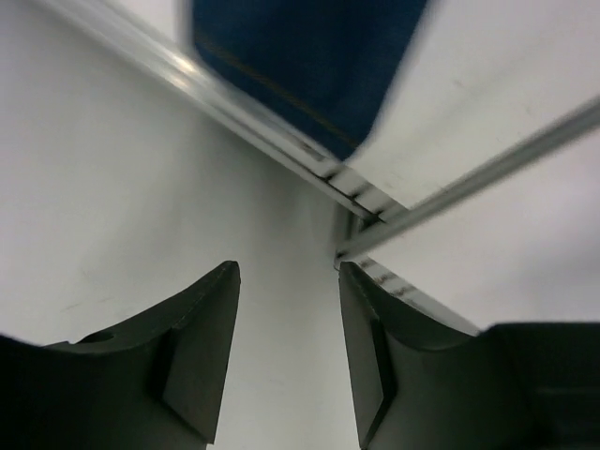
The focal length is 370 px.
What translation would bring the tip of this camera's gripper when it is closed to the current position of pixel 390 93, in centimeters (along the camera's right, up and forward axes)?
(5.9, 10.0, 7.3)

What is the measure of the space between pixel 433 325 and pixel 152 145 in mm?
310

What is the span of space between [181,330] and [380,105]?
193 millimetres

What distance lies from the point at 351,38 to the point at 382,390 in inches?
7.41

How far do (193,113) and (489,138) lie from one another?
263 millimetres

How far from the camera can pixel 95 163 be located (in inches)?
11.62

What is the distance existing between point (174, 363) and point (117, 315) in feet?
0.713

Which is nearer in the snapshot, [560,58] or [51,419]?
[51,419]

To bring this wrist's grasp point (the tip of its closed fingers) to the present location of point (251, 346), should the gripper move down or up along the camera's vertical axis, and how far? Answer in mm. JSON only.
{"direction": "down", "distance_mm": 83}

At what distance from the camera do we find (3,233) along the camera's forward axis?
0.807ft

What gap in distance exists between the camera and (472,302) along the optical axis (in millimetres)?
369

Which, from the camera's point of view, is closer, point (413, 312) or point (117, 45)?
point (413, 312)

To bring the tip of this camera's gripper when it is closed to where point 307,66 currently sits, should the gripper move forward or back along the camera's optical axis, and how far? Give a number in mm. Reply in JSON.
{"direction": "forward", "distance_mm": 66}

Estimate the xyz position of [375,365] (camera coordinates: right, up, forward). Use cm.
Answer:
(1.6, -2.9, 7.9)

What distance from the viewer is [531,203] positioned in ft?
0.866

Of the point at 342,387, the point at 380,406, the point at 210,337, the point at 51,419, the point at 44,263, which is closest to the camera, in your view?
the point at 51,419

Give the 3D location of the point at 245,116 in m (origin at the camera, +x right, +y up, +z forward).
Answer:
(-0.042, 0.083, 0.269)

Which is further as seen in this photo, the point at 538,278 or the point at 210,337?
the point at 538,278

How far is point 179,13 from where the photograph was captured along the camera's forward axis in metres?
0.213

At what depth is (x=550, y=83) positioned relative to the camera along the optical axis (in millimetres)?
201

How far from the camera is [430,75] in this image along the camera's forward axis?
0.210 metres

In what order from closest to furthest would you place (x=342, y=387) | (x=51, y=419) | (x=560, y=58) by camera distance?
(x=51, y=419) → (x=560, y=58) → (x=342, y=387)

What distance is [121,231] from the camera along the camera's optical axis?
290 millimetres

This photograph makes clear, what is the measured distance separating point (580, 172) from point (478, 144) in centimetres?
7.0

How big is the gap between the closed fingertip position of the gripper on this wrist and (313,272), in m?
0.232

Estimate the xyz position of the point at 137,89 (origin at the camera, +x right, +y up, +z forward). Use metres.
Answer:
(-0.149, 0.127, 0.327)

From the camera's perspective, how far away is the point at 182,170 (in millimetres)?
337
